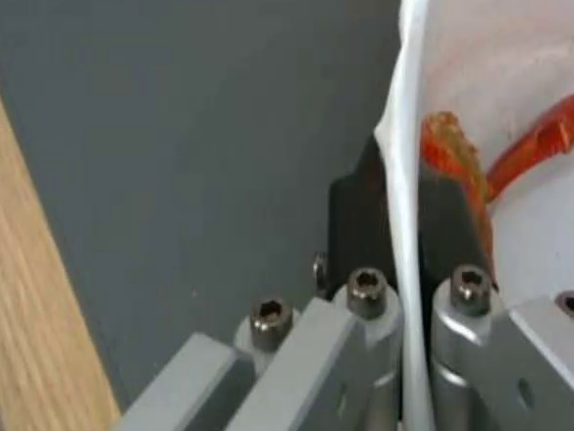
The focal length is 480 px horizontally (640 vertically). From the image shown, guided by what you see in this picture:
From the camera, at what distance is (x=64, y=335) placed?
198 millimetres

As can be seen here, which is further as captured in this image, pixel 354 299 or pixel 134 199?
pixel 134 199

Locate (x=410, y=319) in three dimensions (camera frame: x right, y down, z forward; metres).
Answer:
(0.026, 0.016, 0.099)

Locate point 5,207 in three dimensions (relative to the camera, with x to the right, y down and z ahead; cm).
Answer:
(-11.4, -0.3, 21.0)

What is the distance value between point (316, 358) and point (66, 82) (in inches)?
7.58

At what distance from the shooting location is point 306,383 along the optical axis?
0.241 ft

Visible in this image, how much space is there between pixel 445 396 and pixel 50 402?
0.153 m

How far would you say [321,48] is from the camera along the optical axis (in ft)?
0.788

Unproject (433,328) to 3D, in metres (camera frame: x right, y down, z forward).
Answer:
(0.030, 0.017, 0.095)

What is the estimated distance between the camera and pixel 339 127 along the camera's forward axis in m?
0.229

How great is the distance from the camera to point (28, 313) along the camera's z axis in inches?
7.85

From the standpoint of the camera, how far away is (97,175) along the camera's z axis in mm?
216

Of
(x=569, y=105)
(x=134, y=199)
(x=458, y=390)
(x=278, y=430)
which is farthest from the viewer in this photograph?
(x=134, y=199)

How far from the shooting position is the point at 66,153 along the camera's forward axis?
218 millimetres

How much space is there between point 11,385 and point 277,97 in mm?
137

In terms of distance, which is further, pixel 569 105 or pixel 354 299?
pixel 569 105

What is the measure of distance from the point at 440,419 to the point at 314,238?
0.119m

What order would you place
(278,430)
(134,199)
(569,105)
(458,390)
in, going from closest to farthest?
1. (278,430)
2. (458,390)
3. (569,105)
4. (134,199)

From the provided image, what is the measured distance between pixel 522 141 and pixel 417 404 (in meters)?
0.119

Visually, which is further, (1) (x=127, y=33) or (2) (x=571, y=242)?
(1) (x=127, y=33)

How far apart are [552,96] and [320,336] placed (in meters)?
0.156

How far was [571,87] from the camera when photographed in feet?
0.606

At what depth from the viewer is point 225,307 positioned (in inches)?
8.08
